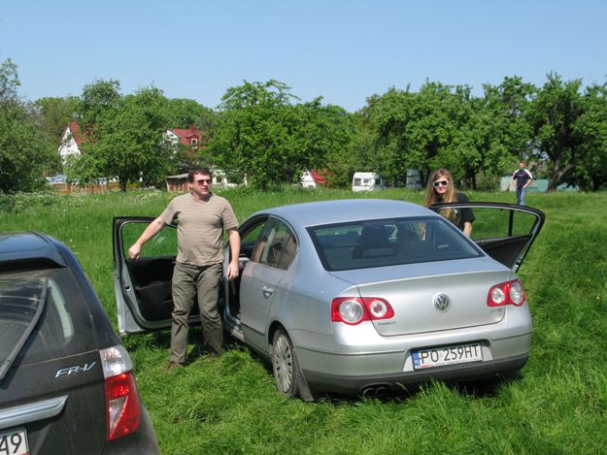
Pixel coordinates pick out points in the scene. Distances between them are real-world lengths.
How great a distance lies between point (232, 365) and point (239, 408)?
1.37 metres

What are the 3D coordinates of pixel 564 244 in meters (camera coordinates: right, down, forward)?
(4.71, 0.31, 12.92)

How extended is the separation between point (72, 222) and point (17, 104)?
2177 cm

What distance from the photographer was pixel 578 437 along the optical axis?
4.35 meters

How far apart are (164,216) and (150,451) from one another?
4.19 m

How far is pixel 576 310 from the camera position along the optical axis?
26.3 ft

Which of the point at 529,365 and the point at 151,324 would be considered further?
the point at 151,324

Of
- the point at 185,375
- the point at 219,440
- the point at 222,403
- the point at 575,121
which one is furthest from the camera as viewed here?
the point at 575,121

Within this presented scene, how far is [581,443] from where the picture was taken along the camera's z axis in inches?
168

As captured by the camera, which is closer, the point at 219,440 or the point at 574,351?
the point at 219,440

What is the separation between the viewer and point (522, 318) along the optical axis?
5.22 meters

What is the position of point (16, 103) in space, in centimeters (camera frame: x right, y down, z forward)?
(-1521, -660, 3800)

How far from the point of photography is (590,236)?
43.4ft

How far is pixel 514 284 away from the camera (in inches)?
208

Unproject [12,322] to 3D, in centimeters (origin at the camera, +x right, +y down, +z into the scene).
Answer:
(-120, 39, 295)

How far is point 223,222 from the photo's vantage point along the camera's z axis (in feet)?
23.2

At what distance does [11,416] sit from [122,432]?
19.2 inches

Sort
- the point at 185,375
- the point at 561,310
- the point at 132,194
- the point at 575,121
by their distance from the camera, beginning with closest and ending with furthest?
1. the point at 185,375
2. the point at 561,310
3. the point at 132,194
4. the point at 575,121

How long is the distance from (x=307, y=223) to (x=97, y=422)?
326 cm

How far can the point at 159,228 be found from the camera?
7118 mm

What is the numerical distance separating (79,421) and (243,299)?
378cm

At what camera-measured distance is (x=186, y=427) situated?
5.10 m

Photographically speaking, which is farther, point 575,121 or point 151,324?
point 575,121
